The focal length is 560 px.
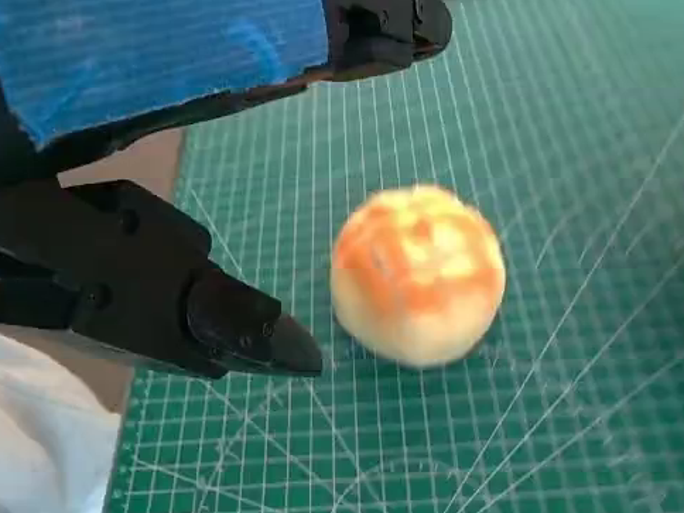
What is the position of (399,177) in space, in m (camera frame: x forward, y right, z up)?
(0.311, 0.032, 0.045)

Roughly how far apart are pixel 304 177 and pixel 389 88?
88 millimetres

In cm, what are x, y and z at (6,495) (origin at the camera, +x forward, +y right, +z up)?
(54.5, -32.5, -23.1)

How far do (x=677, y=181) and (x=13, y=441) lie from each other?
0.59 meters

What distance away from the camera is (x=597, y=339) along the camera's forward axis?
0.24m

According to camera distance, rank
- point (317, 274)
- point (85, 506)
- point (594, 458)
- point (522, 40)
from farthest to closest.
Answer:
1. point (85, 506)
2. point (522, 40)
3. point (317, 274)
4. point (594, 458)

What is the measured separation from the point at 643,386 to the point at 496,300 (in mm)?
68

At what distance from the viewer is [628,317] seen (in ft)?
0.79

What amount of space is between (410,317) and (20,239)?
0.16m

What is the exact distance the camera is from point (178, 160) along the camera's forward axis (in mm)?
353

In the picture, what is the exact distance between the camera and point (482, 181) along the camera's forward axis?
298 millimetres

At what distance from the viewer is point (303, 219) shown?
306 mm

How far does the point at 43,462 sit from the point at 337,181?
0.46 m

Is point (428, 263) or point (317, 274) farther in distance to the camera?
point (317, 274)

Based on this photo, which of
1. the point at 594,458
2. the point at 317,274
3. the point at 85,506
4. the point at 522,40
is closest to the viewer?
the point at 594,458

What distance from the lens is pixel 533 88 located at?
13.06 inches

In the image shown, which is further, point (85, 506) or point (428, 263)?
point (85, 506)

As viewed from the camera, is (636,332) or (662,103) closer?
(636,332)

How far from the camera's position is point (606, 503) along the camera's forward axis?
0.20 metres

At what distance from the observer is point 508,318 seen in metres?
0.25

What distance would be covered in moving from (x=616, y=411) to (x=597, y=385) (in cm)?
1.2

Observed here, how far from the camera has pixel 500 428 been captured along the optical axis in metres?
0.23

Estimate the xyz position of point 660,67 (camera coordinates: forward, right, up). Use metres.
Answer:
(0.323, 0.191, 0.113)
